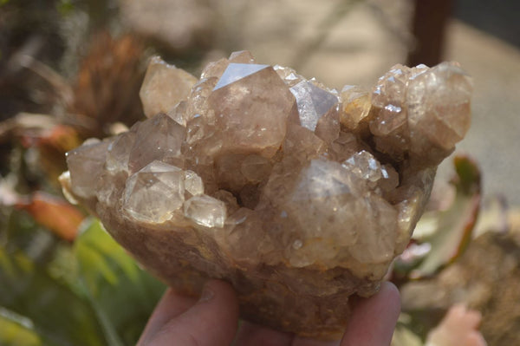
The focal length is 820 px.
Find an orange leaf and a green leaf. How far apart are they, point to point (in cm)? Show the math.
Orange leaf: at (54, 214), depth ≈ 46.2 cm
Green leaf: at (451, 221), depth ≈ 43.5 cm
Difference in the image plane ≈ 21.8 cm
Depth difference = 46.2 − 43.5 = 2.7 cm
Distance = √(difference in the image plane² + depth difference²) = √(21.8² + 2.7²) = 22.0 cm
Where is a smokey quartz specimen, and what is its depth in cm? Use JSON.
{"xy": [273, 180], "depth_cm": 29.0}
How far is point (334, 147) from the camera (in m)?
0.301
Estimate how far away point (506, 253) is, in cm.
47.5
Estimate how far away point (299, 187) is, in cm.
28.3
